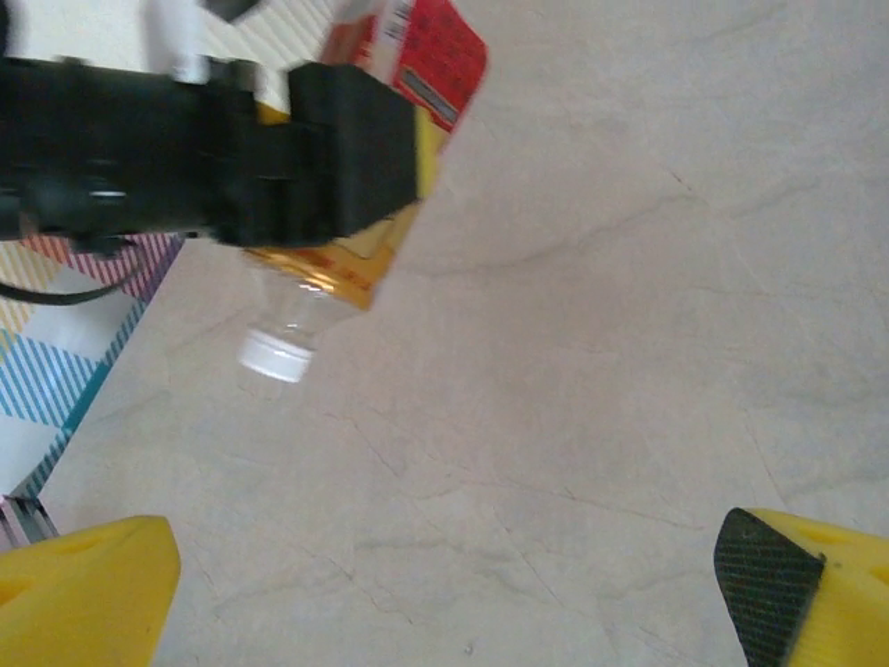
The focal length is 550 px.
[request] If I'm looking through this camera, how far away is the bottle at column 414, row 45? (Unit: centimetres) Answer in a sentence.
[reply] In camera coordinates, the bottle at column 414, row 45 has a depth of 23.3 centimeters.
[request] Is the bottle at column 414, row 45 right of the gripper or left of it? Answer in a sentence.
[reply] To line up with the bottle at column 414, row 45, the gripper must shift left.
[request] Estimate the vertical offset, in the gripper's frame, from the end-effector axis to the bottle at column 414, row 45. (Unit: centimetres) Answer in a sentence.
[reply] On the wrist cam picture, the bottle at column 414, row 45 is away from where the fingers aim, vertically, by 8.1 centimeters up.
